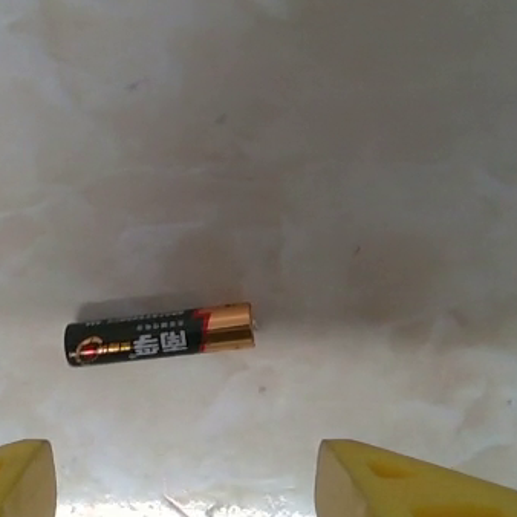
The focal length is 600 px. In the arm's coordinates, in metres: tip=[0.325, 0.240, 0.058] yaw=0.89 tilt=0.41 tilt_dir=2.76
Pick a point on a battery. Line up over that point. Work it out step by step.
Battery: at (207, 328)
Going straight down, the gripper lands at: (211, 378)
Offset right in the picture ≈ 0.000 m
Offset up in the picture ≈ 0.014 m
Picture right, in the arm's axes = (cos(yaw), sin(yaw)) = (cos(0.89), sin(0.89)) = (0.629, 0.777)
Picture up, in the arm's axes = (-sin(yaw), cos(yaw)) = (-0.777, 0.629)
Move = offset right * picture right + offset up * picture up = 0.000 * (0.629, 0.777) + 0.014 * (-0.777, 0.629) = (-0.011, 0.009) m
New position = tip + move = (0.325, 0.240) + (-0.011, 0.009) = (0.314, 0.249) m
Length of the move = sqrt((-0.011)^2 + 0.009^2) = 0.014 m
Lined up already (within 0.02 m)? 0.014 < 0.02, so yes
